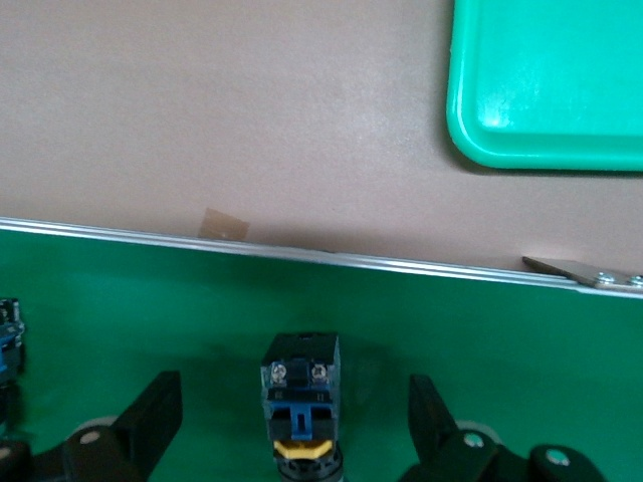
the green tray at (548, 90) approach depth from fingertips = 7.6 centimeters.
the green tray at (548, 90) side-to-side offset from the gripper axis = 14.2 centimeters to the right.
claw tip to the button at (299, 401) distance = 2.0 centimeters.
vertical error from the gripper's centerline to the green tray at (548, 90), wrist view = 14.0 centimeters up.
